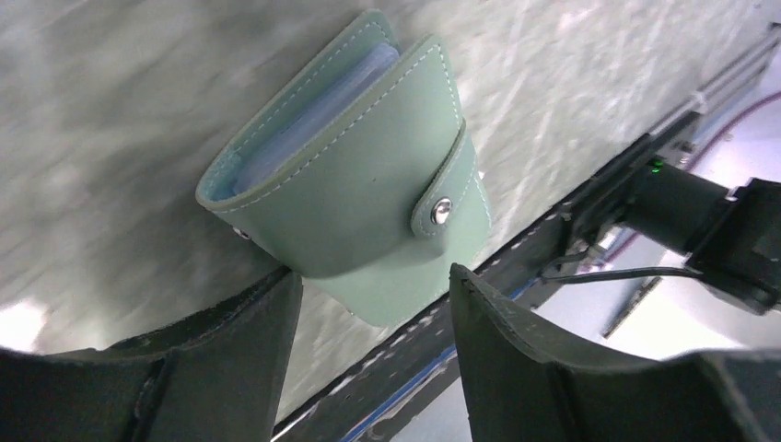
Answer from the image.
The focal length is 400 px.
How far must the arm move sideways so the gripper is aligned with the card holder at (362, 206)? Tell me briefly. -> For the card holder at (362, 206): 2mm to the left.
